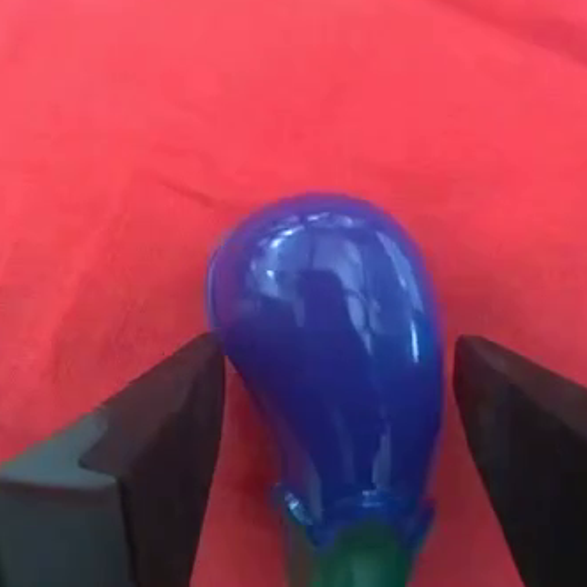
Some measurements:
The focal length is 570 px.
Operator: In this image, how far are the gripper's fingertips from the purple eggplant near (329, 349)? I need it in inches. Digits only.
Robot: 0.6
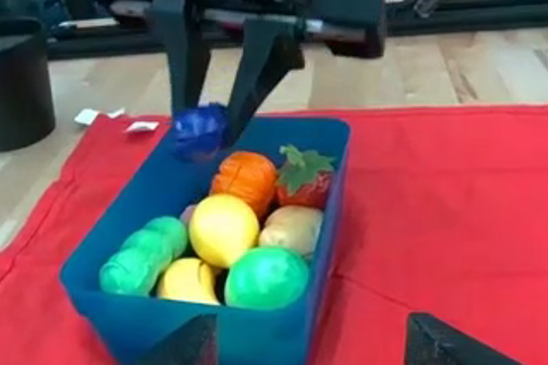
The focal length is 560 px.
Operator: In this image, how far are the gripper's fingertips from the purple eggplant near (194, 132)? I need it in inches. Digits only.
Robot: 9.2
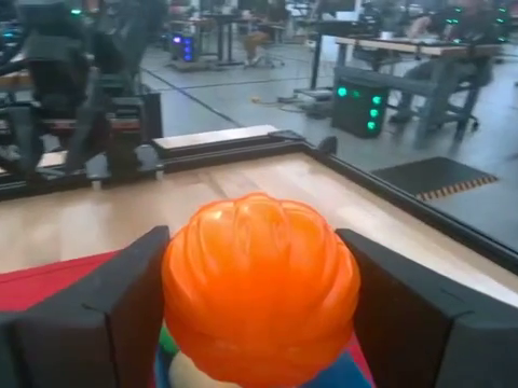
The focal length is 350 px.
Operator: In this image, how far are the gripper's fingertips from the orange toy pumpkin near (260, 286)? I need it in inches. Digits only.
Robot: 1.2
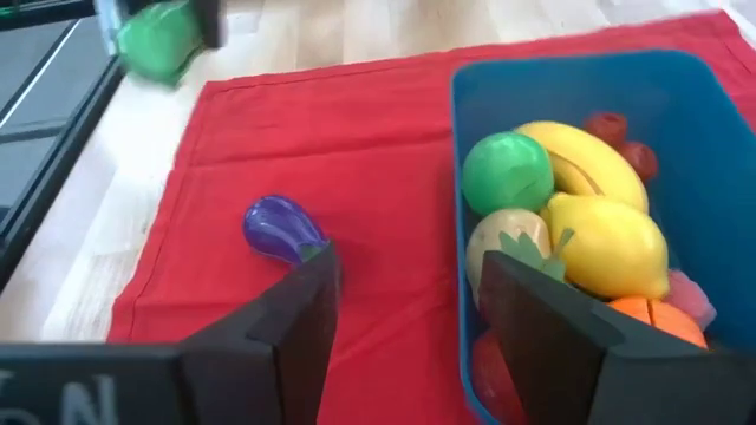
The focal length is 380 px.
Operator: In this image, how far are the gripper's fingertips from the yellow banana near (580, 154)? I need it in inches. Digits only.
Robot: 5.9
